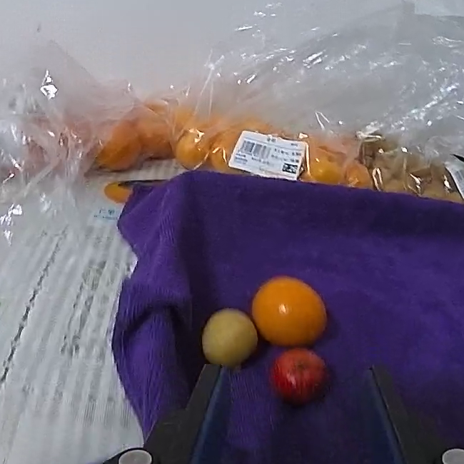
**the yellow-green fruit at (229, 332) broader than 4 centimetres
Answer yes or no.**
no

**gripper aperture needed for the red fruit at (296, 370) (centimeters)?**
2.3 centimetres

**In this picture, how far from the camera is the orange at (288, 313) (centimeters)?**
19.4 centimetres

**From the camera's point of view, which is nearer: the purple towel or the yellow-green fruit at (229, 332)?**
the yellow-green fruit

